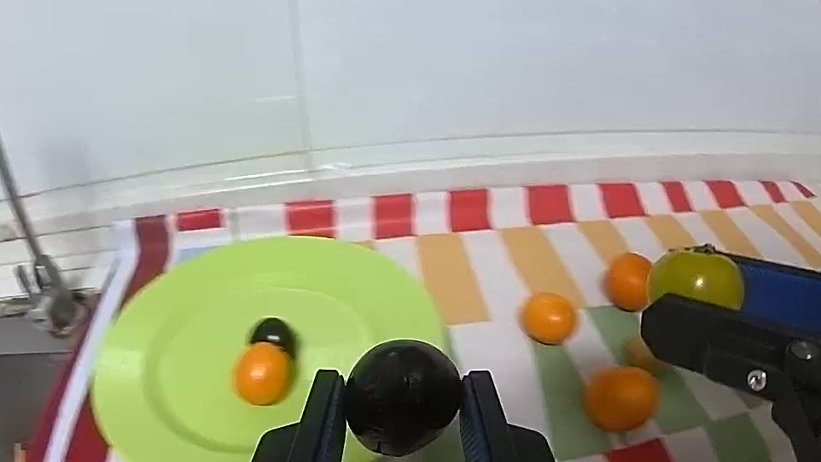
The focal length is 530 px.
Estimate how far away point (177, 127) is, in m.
0.394
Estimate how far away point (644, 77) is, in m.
0.432
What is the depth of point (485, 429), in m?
0.100
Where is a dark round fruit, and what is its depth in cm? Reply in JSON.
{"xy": [405, 387], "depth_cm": 11.2}
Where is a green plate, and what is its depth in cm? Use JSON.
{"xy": [163, 398], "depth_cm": 28.4}
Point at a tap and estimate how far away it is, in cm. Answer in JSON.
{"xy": [55, 310], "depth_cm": 34.0}
